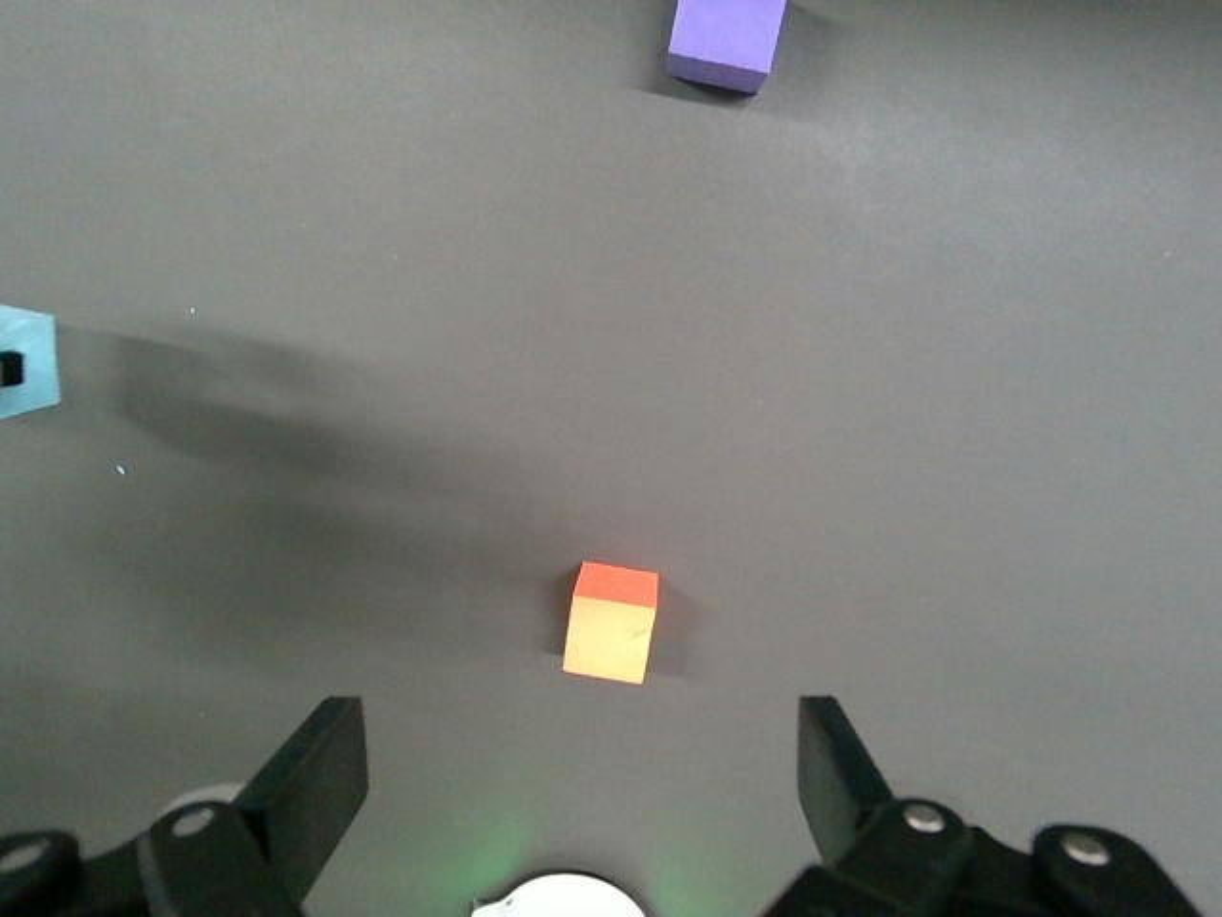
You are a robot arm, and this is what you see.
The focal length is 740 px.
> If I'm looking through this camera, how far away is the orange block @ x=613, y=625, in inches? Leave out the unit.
20.7
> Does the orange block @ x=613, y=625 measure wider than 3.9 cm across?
yes
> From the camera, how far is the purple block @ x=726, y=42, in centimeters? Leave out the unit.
42.5
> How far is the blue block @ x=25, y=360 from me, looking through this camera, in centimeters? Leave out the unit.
53.1
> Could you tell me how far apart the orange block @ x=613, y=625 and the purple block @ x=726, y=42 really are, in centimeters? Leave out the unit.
37.9
